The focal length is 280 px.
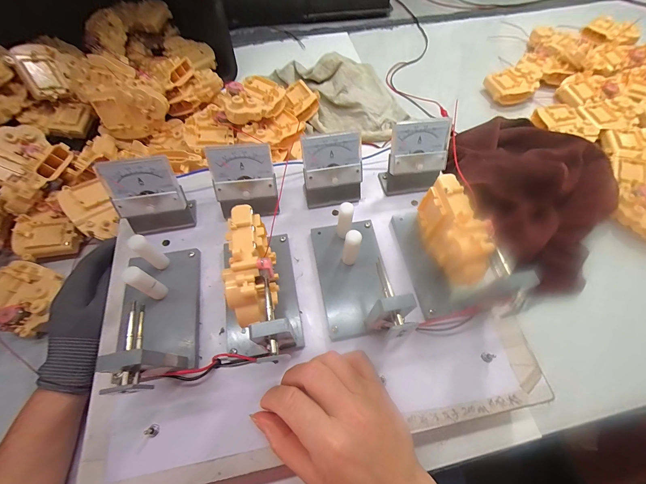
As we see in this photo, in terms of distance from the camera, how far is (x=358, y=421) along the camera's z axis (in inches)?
7.37

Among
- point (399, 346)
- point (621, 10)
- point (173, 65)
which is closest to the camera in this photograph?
point (399, 346)

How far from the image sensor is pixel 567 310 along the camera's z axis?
13.84 inches

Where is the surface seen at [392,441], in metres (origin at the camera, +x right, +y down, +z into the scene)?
(0.050, 0.143, 0.199)

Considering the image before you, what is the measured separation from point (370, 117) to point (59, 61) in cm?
50.7

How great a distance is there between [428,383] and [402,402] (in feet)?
0.094

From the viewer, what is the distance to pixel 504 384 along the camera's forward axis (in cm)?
24.7

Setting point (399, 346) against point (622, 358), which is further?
point (622, 358)

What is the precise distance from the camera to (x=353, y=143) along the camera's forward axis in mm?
294

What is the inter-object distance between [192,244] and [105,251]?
0.308 ft

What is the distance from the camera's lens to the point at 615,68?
0.547 m

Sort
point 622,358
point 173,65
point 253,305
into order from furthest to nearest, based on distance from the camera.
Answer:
point 173,65 > point 622,358 > point 253,305

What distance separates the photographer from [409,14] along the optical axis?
27.27 inches

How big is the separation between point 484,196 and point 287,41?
1.863 ft

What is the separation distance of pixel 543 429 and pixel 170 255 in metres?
0.429

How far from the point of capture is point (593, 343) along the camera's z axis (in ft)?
1.092

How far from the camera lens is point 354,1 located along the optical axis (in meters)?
0.656

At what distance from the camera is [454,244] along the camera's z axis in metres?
0.234

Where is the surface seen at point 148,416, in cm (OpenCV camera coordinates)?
(-14.5, 14.5, 23.1)

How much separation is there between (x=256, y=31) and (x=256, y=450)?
31.56 inches

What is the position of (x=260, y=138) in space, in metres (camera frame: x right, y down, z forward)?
(-0.091, -0.150, 0.402)

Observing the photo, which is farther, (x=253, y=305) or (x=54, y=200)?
(x=54, y=200)

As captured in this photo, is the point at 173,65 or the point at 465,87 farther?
the point at 465,87
